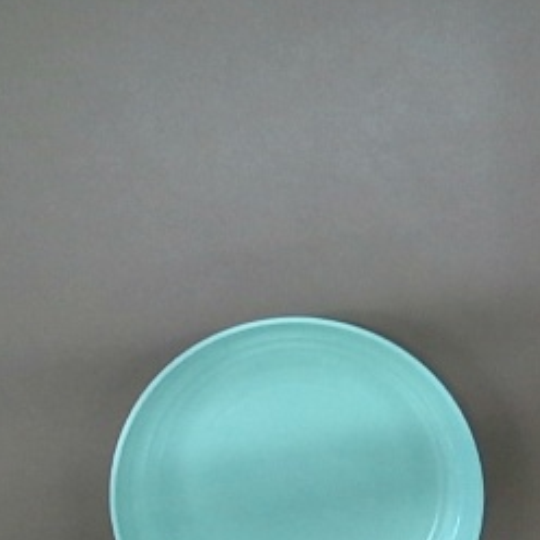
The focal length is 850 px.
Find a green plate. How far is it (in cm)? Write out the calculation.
Position in the image: (299, 501)
Edges: (112, 496), (482, 496)
Size in the image = 482 − 112 = 370 px
Physical size ≈ 19.6 cm
Depth = focal length × physical size / size in the image = 850 × 19.6 / 370 = 45.0 cm
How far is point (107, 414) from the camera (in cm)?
46.6
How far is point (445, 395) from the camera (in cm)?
43.8
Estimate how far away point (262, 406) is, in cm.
46.0
